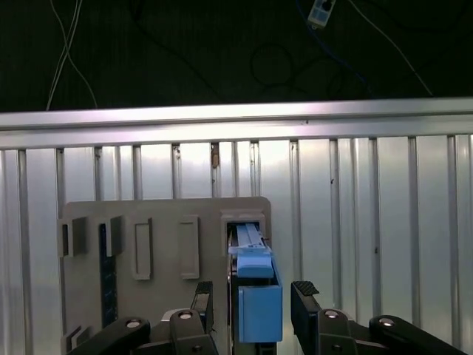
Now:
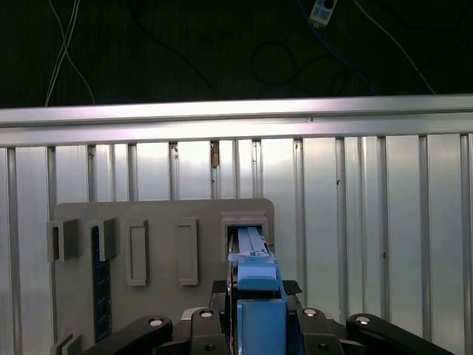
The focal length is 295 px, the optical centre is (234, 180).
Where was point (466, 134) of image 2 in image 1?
[453, 136]
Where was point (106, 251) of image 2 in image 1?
[113, 247]
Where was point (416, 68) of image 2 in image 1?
[413, 69]
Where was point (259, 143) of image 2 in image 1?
[256, 144]
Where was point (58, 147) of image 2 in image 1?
[66, 149]
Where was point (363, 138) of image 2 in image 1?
[356, 140]
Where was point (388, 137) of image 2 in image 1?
[379, 139]
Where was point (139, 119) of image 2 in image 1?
[143, 122]
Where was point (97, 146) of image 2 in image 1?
[104, 147]
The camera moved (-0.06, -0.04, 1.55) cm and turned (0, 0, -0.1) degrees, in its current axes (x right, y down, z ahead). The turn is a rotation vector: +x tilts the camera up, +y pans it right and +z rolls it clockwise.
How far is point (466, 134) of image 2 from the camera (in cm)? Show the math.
Same point in image 1: (453, 136)
Lens distortion: small
Corrected for the turn = (453, 136) rotated by (0, 0, 0.1) degrees = (453, 136)
Parallax in x = 453 - 466 = -13 px
Pixels from centre = 453 - 234 = 219 px
Depth = (focal length · move right - pixels from centre · move ahead) / parallax = (295 · (-0.06) - 219 · 1.55) / (-13) = (-17.7 - 339.45) / (-13) = -357.15 / (-13) = 27.5 cm
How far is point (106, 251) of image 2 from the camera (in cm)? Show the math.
Same point in image 1: (113, 247)
Lens distortion: small
Corrected for the turn = (113, 247) rotated by (0, 0, 0.1) degrees = (113, 247)
Parallax in x = 113 - 106 = 7 px, too small to triangulate
Depth by eye ≈ 25.5 cm
